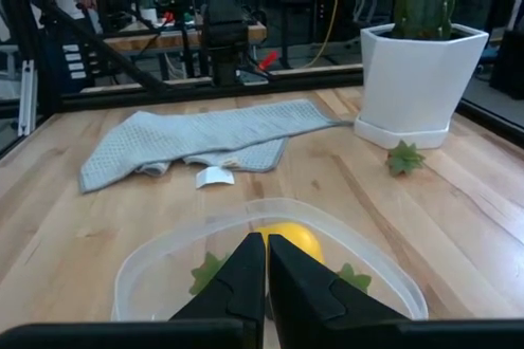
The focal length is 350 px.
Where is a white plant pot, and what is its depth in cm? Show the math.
Pixel: (417, 70)
Edges: (416, 144), (424, 42)
Size in pixels = √((424 − 416)² + (144 − 42)²) = 102 px
Physical size ≈ 12.7 cm
Depth = focal length × physical size / size in pixels = 350 × 12.7 / 102 = 43.6 cm
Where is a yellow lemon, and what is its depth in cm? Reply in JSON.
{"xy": [297, 234], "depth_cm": 25.0}
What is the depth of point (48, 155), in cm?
52.2
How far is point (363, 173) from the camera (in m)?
0.41
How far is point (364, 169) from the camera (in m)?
0.42
